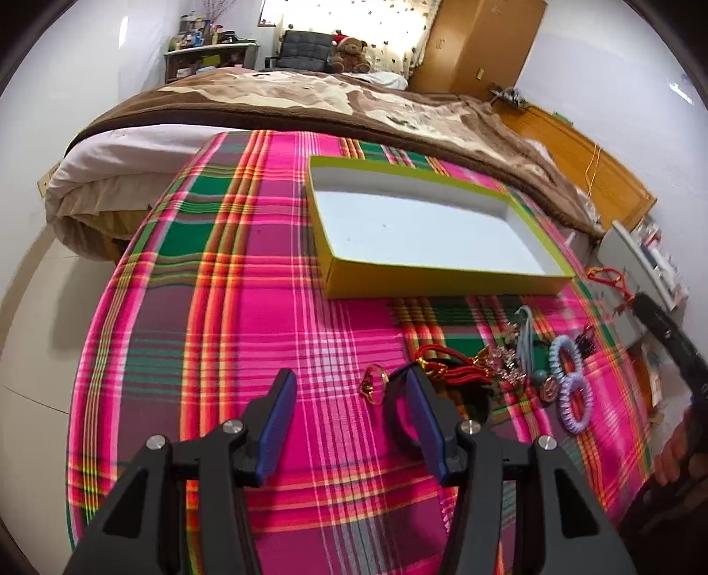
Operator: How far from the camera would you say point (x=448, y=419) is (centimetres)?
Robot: About 8.1 centimetres.
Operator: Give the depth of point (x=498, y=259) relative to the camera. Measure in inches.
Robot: Close to 10.0 inches.
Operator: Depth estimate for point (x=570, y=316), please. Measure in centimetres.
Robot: Close to 23.8 centimetres.
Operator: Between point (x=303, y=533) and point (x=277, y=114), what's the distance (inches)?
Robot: They're about 23.4 inches apart.
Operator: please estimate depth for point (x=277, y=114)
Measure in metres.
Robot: That's 0.425 metres.
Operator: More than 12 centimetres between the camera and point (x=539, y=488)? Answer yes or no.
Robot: no
